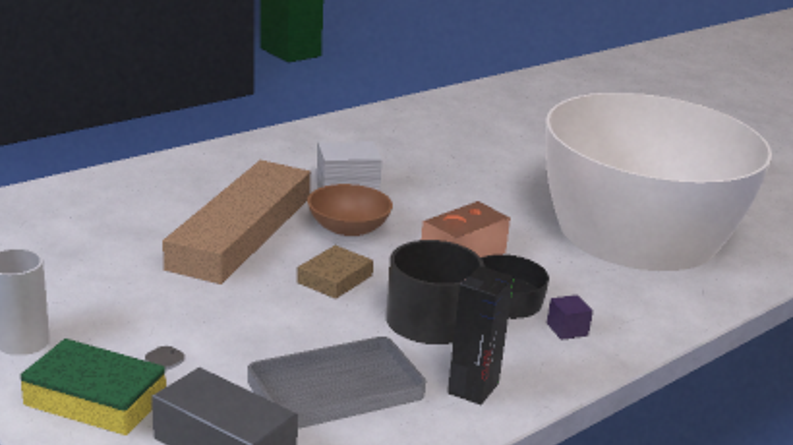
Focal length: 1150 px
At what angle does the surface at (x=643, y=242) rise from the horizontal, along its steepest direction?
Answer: ~71°
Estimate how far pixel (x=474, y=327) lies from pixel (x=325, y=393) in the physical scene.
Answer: ~13cm
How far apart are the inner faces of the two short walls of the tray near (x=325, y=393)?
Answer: ~12cm
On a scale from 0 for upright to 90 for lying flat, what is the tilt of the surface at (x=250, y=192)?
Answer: ~90°
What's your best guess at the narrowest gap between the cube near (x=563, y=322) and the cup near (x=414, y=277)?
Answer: ~6cm
